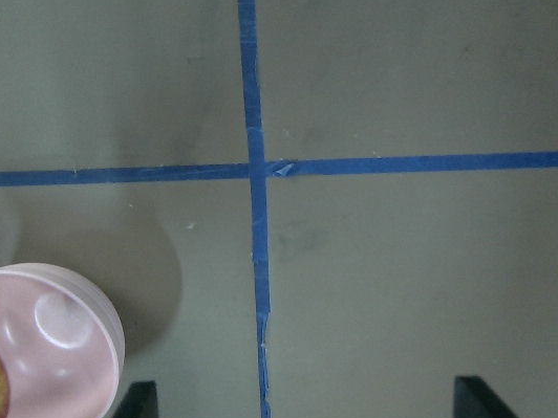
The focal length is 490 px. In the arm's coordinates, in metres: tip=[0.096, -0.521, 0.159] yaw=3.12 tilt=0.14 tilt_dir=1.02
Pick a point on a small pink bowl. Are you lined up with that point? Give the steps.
Small pink bowl: pixel (52, 327)
Where the gripper would land: (304, 250)
Gap right in the image ≈ -0.177 m
Gap up in the image ≈ -0.056 m
Image right, in the arm's axes = (cos(yaw), sin(yaw)) = (cos(3.12), sin(3.12)) = (-1.000, 0.022)
Image up, in the arm's axes = (-sin(yaw), cos(yaw)) = (-0.022, -1.000)
Move = gap right × image right + gap up × image up = -0.177 × (-1.000, 0.022) + (-0.056) × (-0.022, -1.000) = (0.178, 0.052) m
Target = tip + move = (0.096, -0.521) + (0.178, 0.052) = (0.274, -0.469) m
Length of the move = √(0.178² + 0.052²) = 0.185 m
Lined up (within 0.02 m)? 0.185 ≥ 0.02, so no
